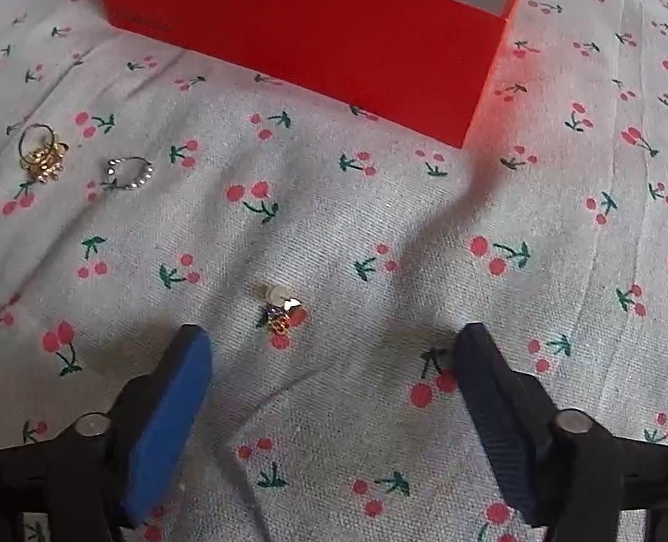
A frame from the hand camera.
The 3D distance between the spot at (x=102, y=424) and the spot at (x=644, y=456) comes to 10.1 cm.
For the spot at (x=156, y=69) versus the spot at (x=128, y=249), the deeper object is the spot at (x=156, y=69).
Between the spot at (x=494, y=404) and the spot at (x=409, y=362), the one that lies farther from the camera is the spot at (x=409, y=362).
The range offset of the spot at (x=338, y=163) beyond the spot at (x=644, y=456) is 7.8 cm.
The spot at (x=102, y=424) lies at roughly 7.5 cm from the camera.
